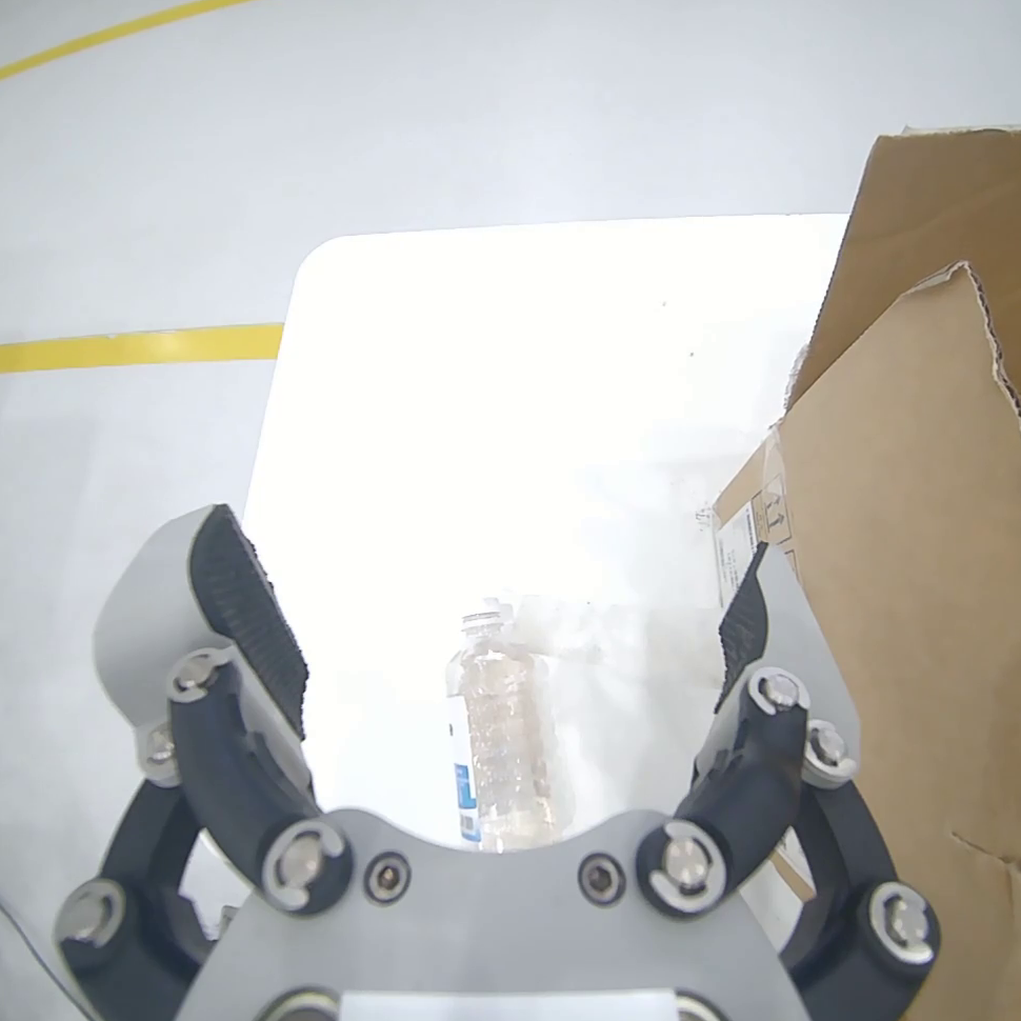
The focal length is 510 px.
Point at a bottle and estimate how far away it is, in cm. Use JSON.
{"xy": [505, 806], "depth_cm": 36.6}
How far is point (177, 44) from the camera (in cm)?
160.9
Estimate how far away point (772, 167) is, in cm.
112.9
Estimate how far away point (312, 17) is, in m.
1.515
